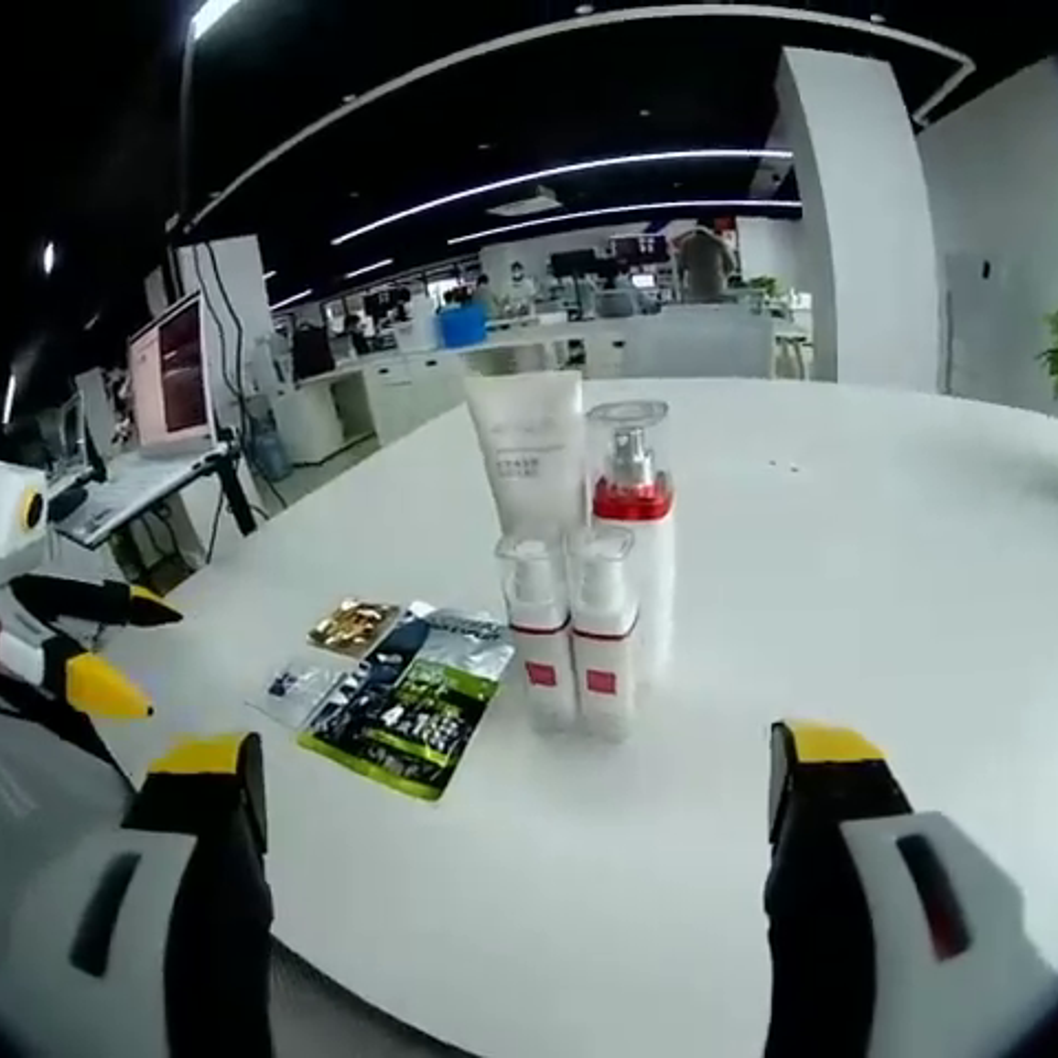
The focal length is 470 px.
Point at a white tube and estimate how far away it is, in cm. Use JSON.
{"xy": [525, 413], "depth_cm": 22.1}
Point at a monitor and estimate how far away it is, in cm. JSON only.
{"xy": [173, 408], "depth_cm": 58.1}
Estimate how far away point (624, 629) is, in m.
0.20
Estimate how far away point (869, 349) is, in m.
1.85
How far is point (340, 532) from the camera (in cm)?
55.7
